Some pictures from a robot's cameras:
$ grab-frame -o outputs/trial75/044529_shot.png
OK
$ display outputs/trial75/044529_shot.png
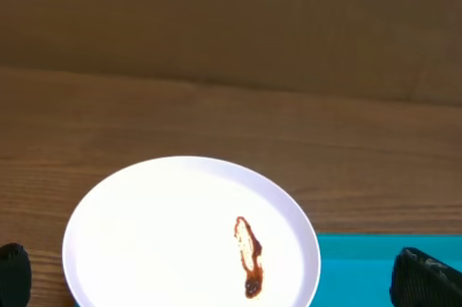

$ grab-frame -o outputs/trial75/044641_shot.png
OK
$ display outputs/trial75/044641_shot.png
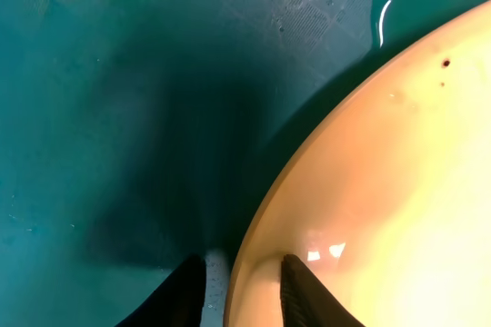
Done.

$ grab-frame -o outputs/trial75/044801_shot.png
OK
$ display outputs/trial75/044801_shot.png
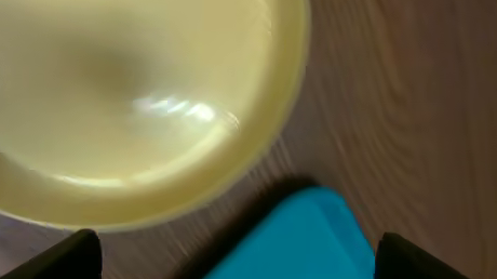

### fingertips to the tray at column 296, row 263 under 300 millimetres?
Yep

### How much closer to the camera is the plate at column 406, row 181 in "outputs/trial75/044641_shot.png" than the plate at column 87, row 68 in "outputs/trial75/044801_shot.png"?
82 millimetres

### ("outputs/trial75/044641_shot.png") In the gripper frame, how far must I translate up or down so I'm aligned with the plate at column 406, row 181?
Up 28 millimetres

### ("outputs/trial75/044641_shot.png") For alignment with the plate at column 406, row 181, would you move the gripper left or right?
Right

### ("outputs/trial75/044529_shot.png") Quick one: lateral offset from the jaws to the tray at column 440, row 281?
Right 48 millimetres

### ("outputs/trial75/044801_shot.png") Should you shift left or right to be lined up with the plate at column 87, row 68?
Left

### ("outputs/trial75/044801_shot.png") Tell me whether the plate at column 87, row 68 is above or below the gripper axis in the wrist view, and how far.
Up 20 millimetres

